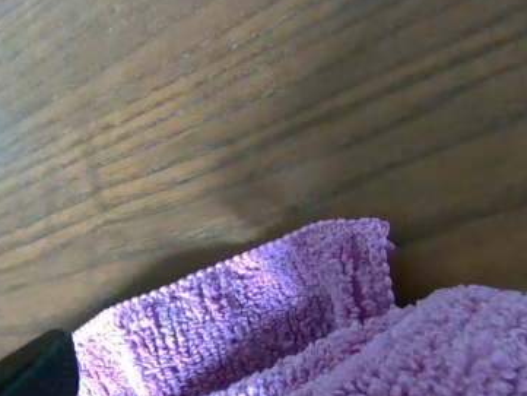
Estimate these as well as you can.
(1) lateral offset of the purple cloth located at (264, 363) from the gripper fingers (cm)?
Solution: Right 0.5 cm.
(2) How far is it, along the gripper's heading, from the fingertips to the purple cloth located at (264, 363)?
1) 2.3 cm
2) 5.0 cm
3) 1.1 cm
4) 10.7 cm
Solution: 1
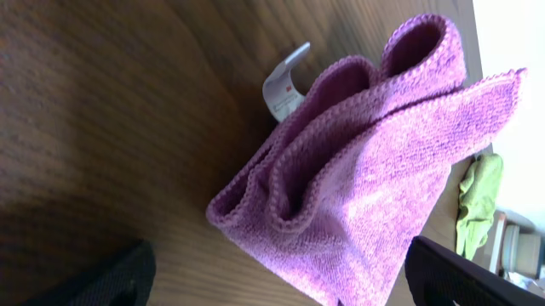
(3) lateral offset of the white tag located at (284, 99) from the gripper fingers (cm)?
Solution: Right 0.6 cm.
(4) How far is it, along the gripper's heading, from the fingertips to the white tag located at (284, 99)?
1) 3.6 cm
2) 6.4 cm
Solution: 2
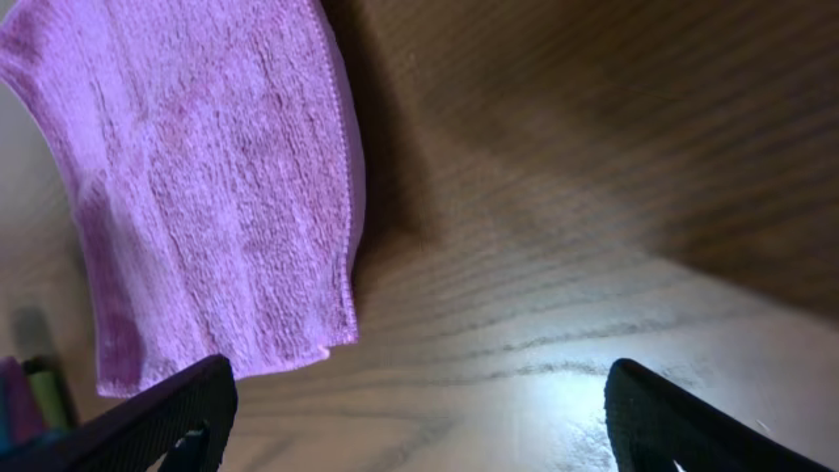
(5) lateral offset of the purple cloth located at (185, 92) from the gripper fingers?
1) left 12.2 cm
2) right 12.2 cm
Solution: 1
(6) How far is it, along the gripper's heading, from the fingertips to the purple cloth located at (185, 92)?
1) 16.1 cm
2) 7.6 cm
3) 3.6 cm
Solution: 1
